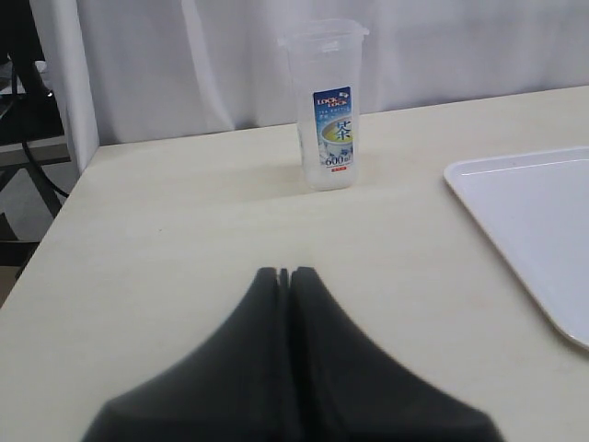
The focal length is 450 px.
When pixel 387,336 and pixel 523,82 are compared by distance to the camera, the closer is pixel 387,336.
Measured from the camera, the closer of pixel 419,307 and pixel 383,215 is pixel 419,307.
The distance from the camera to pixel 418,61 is 0.655 m.
